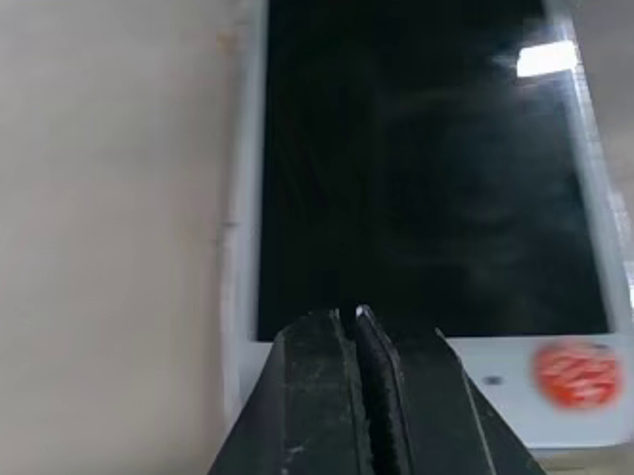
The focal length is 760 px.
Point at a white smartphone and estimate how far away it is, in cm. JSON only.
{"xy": [399, 79], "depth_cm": 12.9}
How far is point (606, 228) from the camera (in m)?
0.11
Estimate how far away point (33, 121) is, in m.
0.14
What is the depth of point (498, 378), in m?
0.10
